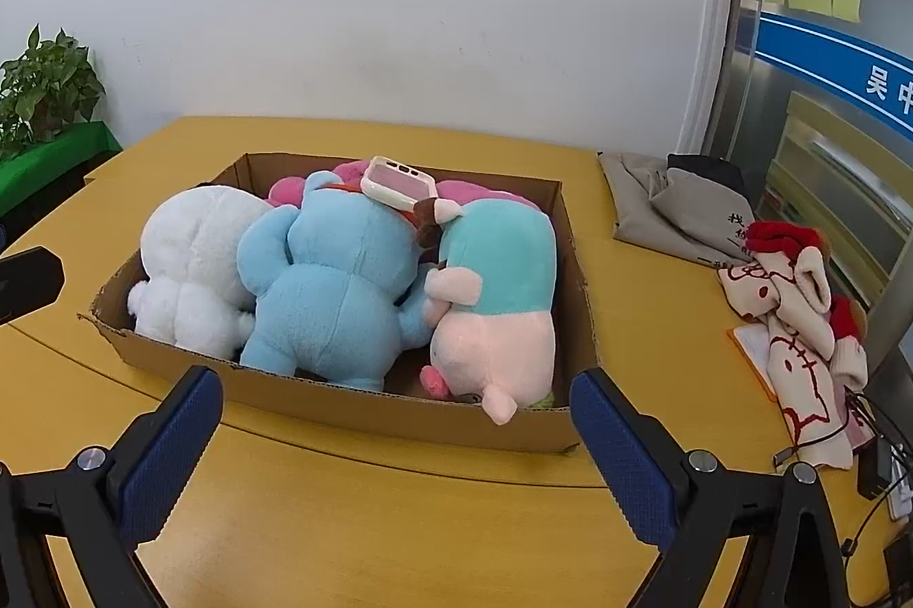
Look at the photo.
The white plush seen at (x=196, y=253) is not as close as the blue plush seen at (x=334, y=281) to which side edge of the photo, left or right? right
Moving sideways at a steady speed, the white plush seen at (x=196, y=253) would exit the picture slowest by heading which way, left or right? right
